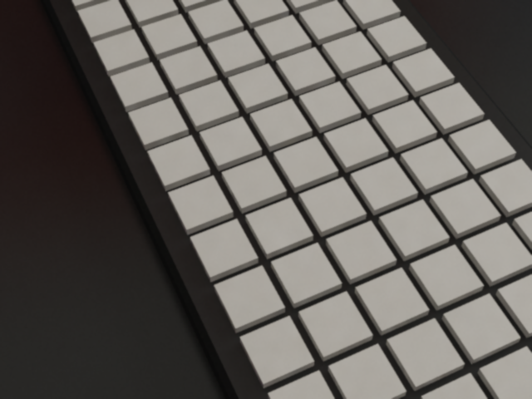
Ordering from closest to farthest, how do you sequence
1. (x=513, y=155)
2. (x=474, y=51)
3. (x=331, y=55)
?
(x=513, y=155) < (x=331, y=55) < (x=474, y=51)

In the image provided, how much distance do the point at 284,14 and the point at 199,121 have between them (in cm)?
6.2

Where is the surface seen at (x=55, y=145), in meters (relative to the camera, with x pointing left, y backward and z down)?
(0.077, -0.310, -0.020)

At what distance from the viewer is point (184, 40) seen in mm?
316

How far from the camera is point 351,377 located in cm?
23.8

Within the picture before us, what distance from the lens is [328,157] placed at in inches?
11.16

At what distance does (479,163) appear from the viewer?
281 mm

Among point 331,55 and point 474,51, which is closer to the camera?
point 331,55

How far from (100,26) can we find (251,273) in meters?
0.123

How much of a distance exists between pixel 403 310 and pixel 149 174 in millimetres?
96

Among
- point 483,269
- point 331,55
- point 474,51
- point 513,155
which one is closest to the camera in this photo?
point 483,269

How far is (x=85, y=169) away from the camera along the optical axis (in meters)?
0.303

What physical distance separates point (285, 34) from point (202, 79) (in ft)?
0.123

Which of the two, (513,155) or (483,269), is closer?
(483,269)

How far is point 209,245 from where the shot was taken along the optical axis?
264 mm

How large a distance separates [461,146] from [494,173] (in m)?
0.014

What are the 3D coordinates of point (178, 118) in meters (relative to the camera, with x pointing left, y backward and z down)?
(0.030, -0.294, -0.028)

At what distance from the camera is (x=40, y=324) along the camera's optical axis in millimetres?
268

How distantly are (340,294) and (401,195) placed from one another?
1.65 inches

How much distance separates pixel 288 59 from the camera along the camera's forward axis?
31.0 centimetres

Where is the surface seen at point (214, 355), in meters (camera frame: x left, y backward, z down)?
(0.015, -0.247, 0.045)

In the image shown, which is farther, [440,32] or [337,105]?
[440,32]

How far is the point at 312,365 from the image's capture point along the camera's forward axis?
0.798ft
